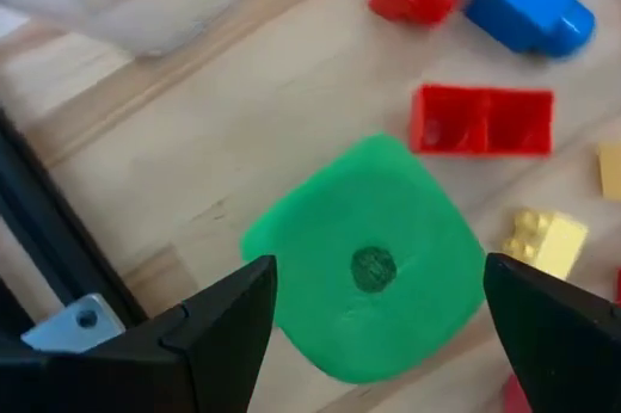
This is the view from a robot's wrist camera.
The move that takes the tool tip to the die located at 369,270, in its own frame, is 0.3 cm to the left, 1.5 cm down and 2.5 cm forward.
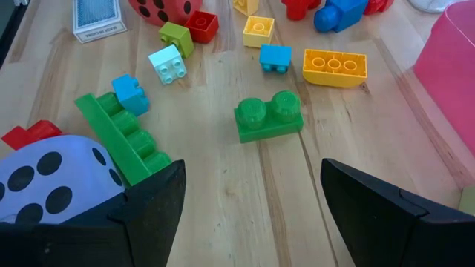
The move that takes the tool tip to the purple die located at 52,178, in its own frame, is 13.1 cm to the left, 2.6 cm down and 4.0 cm forward.
